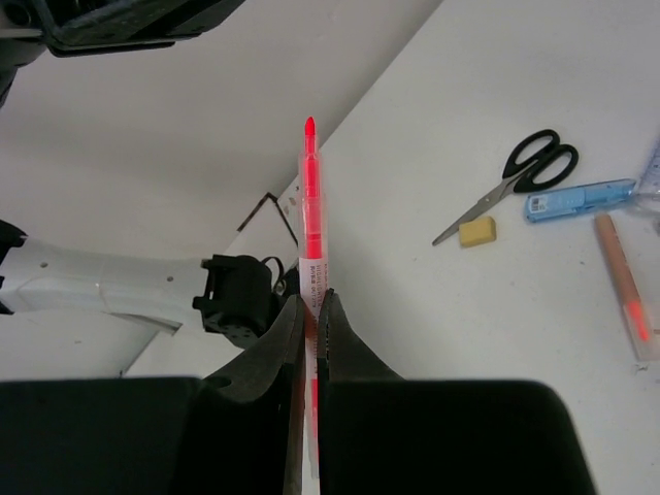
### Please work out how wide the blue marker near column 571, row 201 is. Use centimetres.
2.2

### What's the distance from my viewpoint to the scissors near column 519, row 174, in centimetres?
38.8

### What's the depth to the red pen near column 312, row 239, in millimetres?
131

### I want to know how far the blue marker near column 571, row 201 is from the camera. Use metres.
0.333

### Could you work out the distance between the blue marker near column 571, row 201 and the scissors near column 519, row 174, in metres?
0.067

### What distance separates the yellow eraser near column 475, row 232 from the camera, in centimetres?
38.8

